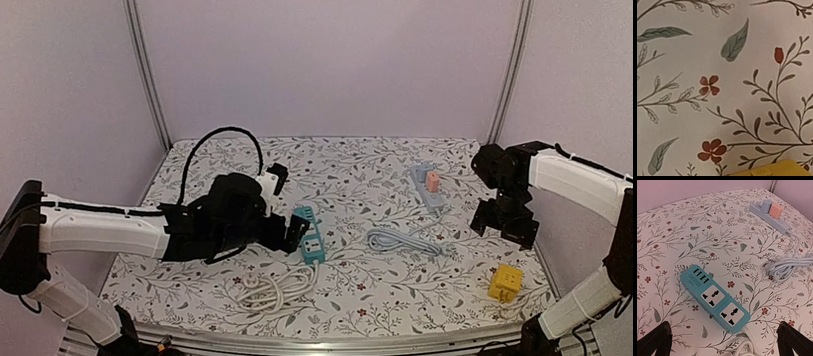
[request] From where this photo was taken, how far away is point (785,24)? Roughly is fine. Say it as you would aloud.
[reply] Nineteen centimetres
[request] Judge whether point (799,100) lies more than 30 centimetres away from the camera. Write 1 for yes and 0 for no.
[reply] 0
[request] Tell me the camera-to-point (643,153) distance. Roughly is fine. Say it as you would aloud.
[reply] Eighteen centimetres
